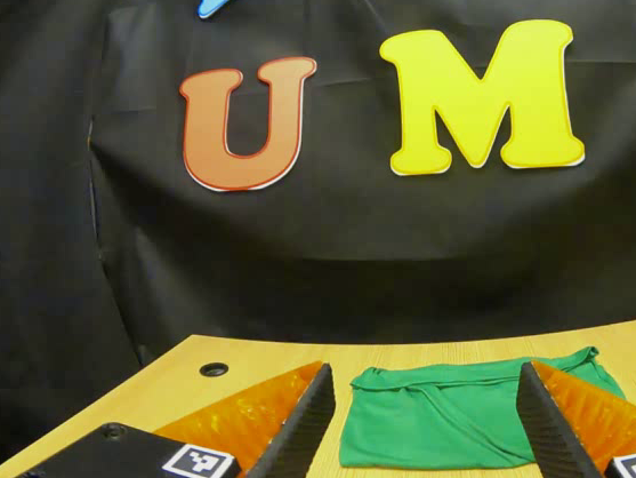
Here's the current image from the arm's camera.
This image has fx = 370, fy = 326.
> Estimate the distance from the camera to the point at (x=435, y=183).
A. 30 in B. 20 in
B
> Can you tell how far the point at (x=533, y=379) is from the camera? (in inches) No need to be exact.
4 in
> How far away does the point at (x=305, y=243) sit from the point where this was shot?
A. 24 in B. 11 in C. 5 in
A
